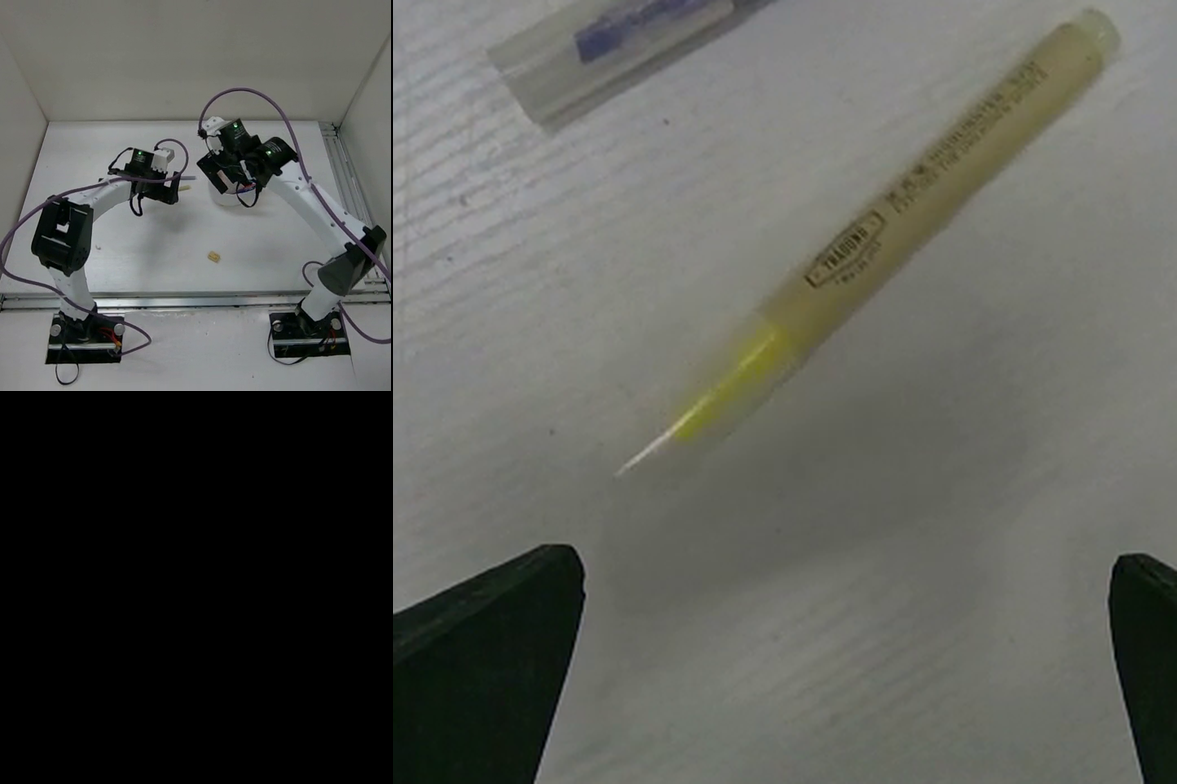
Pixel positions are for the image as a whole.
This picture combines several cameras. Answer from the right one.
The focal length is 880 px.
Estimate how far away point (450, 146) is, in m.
0.143
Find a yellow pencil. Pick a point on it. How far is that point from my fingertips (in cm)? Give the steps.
Where the fingertips would meet: pixel (840, 568), depth ≈ 14.9 cm
Yellow pencil: pixel (915, 211), depth ≈ 15.8 cm
Ahead = object depth − fingertip depth = 15.8 − 14.9 = 0.9 cm
Right of the fingertips ≈ 1.3 cm
Down from the fingertips ≈ -6.3 cm
Straight-line distance = √(ahead² + right² + down²) = √(0.9² + 1.3² + (-6.3)²) = 6.5 cm
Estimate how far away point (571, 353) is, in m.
0.154
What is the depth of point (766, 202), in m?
0.155
